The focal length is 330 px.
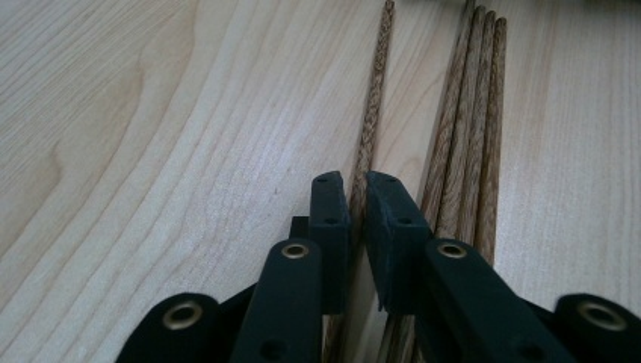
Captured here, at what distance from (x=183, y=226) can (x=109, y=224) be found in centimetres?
2.6

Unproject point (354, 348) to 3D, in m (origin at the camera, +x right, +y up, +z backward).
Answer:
(0.010, -0.047, -0.093)

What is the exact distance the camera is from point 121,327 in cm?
9.8

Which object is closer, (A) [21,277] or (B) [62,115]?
(A) [21,277]

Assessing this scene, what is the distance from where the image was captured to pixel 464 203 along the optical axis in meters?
0.11

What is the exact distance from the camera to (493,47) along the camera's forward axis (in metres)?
0.15

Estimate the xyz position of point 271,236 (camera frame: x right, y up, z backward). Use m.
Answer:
(-0.017, -0.018, -0.110)

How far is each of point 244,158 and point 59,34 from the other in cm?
11.9

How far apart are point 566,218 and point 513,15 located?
10.6cm

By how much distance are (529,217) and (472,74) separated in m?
0.07

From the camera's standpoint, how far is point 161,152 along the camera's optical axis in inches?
4.95

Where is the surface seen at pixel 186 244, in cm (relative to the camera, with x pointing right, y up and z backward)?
(-4.5, -2.1, -10.9)

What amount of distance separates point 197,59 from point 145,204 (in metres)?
0.07

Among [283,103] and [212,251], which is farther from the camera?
[283,103]

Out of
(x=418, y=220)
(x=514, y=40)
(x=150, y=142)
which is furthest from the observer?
(x=514, y=40)

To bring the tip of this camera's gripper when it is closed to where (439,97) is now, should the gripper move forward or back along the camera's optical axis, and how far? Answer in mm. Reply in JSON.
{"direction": "forward", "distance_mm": 23}

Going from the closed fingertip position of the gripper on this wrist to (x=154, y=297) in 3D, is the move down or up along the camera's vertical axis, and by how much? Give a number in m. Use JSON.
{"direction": "down", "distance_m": 0.029}

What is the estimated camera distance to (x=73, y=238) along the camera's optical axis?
110 mm

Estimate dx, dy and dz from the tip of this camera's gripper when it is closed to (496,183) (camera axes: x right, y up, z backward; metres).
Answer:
(0.054, 0.007, -0.004)

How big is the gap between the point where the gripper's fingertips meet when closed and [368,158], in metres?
0.02

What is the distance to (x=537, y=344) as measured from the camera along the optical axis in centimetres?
4.8

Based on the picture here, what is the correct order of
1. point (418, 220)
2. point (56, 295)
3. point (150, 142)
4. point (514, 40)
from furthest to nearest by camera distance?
point (514, 40)
point (150, 142)
point (56, 295)
point (418, 220)

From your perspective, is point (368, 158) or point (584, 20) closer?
point (368, 158)

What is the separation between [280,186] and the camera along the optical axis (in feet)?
0.39

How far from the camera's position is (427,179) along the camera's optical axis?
119 mm

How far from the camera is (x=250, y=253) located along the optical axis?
108 millimetres

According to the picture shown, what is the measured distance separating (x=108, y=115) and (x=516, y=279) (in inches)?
6.41
